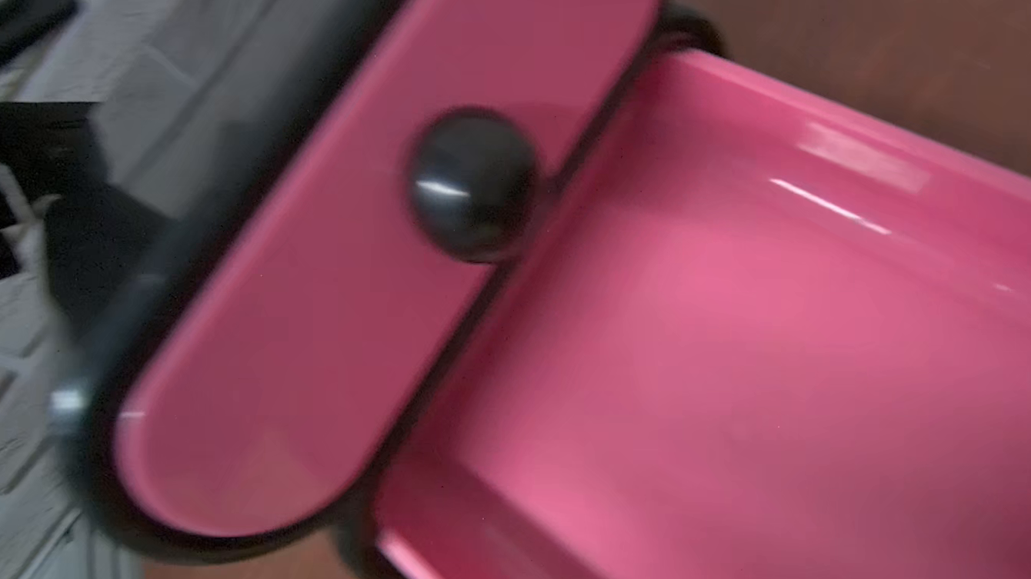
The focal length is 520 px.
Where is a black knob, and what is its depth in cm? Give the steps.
Position in the image: (472, 172)
Opposite edges: (410, 171), (533, 198)
Apparent size = √((533 − 410)² + (198 − 171)²) = 126 px
Actual size ≈ 2.6 cm
Depth = focal length × actual size ÷ apparent size = 520 × 2.6 ÷ 126 = 10.7 cm
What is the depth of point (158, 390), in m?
0.09
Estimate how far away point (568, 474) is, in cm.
17.7
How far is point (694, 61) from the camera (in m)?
0.15
